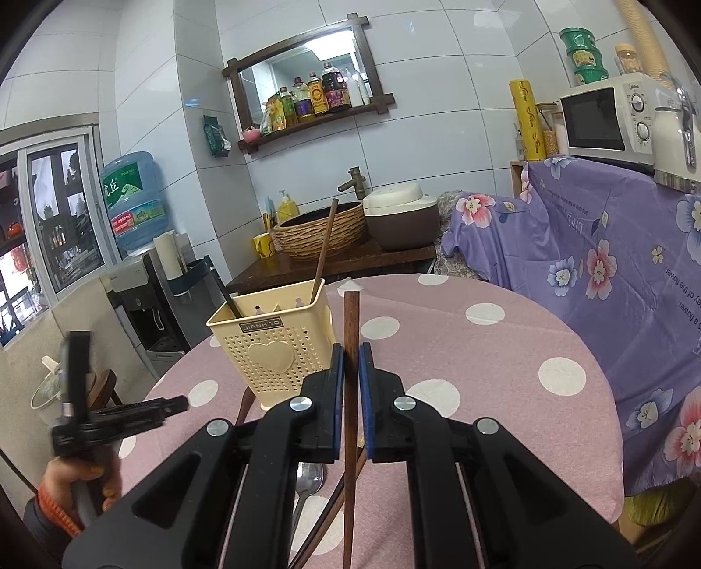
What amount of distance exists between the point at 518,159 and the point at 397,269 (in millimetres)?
858

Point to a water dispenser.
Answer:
(135, 206)

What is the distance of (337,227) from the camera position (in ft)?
2.916

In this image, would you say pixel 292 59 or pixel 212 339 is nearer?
pixel 212 339

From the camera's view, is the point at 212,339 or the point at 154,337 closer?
the point at 212,339

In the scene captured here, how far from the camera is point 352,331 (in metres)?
0.123

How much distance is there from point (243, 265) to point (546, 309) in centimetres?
112.2

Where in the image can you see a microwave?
(604, 120)

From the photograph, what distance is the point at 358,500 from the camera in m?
0.197

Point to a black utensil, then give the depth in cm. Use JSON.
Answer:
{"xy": [223, 290], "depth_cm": 33.0}

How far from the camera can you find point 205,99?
2.919 feet

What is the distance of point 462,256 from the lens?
771mm

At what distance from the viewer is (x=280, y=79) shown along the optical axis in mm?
1026

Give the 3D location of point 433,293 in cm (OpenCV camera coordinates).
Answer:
(16.9, 2.2, 53.3)

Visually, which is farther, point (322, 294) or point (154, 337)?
point (154, 337)

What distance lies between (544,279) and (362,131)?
3.189ft

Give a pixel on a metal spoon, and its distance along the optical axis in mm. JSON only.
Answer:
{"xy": [309, 482], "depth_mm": 215}

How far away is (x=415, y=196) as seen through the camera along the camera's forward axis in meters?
0.761

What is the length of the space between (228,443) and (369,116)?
1.288 meters

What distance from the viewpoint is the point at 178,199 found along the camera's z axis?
36.64 inches

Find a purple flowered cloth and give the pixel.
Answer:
(614, 271)

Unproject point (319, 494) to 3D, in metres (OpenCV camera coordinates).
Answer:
(-0.032, 0.215, 0.210)

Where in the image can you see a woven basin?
(320, 232)
